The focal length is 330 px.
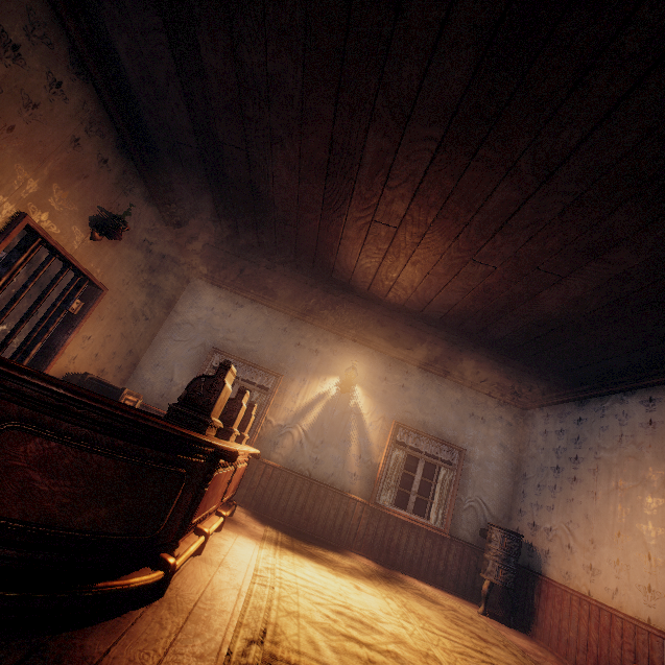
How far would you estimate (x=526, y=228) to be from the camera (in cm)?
343

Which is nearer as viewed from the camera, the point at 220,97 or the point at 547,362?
the point at 220,97

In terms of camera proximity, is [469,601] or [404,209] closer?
[404,209]

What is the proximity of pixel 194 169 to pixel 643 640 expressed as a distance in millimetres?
7744

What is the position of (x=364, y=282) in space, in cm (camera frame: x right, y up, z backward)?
(53, 81, -544)

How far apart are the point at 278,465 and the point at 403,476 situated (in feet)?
11.1

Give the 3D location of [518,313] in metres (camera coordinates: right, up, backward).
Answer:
(2.62, 0.26, -4.72)

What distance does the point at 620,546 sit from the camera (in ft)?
14.2

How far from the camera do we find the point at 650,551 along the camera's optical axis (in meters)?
4.00

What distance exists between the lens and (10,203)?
323cm

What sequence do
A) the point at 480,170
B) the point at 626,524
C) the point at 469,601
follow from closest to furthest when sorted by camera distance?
the point at 480,170, the point at 626,524, the point at 469,601

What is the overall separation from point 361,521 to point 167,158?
6625 millimetres

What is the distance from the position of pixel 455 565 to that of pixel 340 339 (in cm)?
473

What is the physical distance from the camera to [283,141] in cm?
356

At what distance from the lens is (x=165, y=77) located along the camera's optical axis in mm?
3394

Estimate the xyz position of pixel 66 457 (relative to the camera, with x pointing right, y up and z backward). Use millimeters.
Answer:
(-1350, -636, -1691)

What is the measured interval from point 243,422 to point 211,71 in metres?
4.14

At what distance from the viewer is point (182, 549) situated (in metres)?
2.63

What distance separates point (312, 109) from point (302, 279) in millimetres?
3203

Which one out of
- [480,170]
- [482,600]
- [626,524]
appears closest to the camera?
[480,170]

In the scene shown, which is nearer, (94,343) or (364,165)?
(364,165)

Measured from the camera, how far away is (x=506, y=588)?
17.3 ft

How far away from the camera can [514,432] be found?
7.11 m
